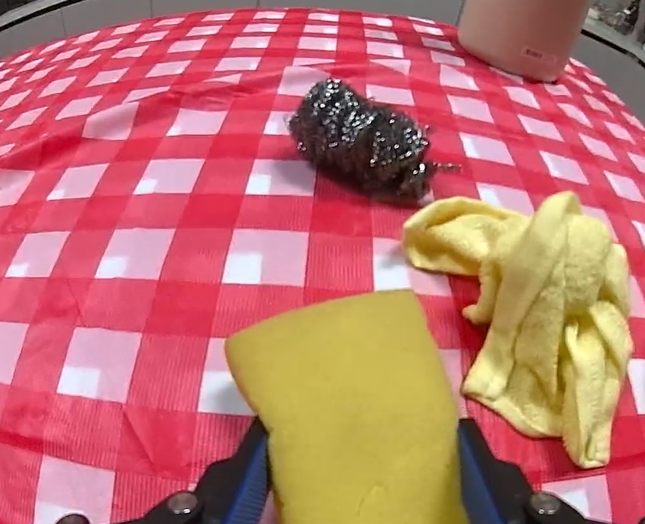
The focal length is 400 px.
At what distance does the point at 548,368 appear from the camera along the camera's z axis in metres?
0.121

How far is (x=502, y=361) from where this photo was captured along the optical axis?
13.5 cm

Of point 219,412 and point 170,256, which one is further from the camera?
point 170,256

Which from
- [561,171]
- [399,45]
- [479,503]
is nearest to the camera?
[479,503]

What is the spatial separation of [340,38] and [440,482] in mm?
388

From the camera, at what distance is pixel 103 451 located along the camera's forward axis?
0.371ft

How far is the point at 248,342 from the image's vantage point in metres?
0.114

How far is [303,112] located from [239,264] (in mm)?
81

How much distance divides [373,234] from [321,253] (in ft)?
0.089

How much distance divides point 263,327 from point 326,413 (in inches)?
1.24

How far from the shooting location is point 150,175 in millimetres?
204

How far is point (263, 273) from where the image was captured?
0.540 feet

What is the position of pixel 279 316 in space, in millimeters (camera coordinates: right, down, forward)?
(-13, 16, 117)

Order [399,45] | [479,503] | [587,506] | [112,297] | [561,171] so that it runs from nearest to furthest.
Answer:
[479,503]
[587,506]
[112,297]
[561,171]
[399,45]

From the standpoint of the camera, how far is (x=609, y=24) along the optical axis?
4.663 feet

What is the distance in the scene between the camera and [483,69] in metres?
0.343

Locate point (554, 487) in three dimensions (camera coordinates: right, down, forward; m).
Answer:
(0.084, 0.079, 0.110)

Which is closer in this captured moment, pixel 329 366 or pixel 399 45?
pixel 329 366

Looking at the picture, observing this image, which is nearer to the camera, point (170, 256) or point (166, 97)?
point (170, 256)

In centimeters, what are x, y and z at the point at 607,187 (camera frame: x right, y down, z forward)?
(20.6, -6.4, 23.8)

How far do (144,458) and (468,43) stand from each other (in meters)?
0.442

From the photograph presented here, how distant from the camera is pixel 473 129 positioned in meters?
0.255

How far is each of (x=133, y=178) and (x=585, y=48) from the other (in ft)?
6.205
